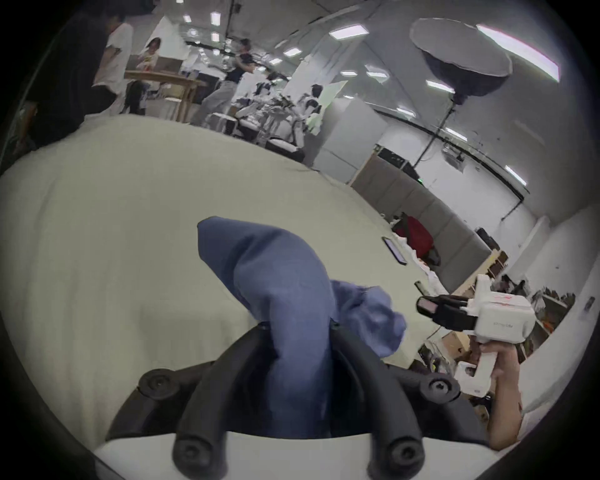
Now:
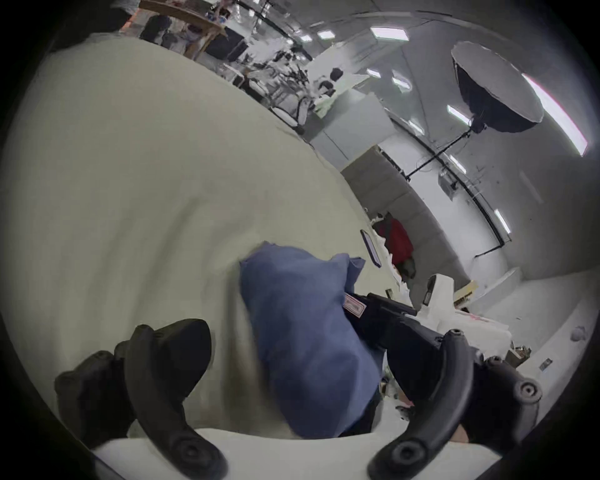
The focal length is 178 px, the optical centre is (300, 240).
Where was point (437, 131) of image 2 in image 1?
[426, 113]
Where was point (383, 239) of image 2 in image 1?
[404, 238]
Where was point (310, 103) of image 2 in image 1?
[302, 125]
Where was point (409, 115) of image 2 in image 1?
[395, 103]
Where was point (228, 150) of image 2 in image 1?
[271, 214]
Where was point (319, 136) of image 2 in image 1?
[320, 153]
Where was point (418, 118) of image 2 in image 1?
[405, 102]
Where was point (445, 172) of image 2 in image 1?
[448, 146]
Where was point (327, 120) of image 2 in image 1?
[323, 135]
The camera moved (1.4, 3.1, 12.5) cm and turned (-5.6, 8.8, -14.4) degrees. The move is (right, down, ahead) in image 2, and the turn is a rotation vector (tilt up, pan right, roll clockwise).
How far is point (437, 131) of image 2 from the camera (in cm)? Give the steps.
Same point in image 1: (426, 113)
Lens distortion: too large to triangulate
Estimated depth ≈ 510.5 cm
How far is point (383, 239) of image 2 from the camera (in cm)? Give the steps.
Same point in image 1: (404, 238)
Lens distortion: too large to triangulate
Estimated depth ≈ 81.7 cm
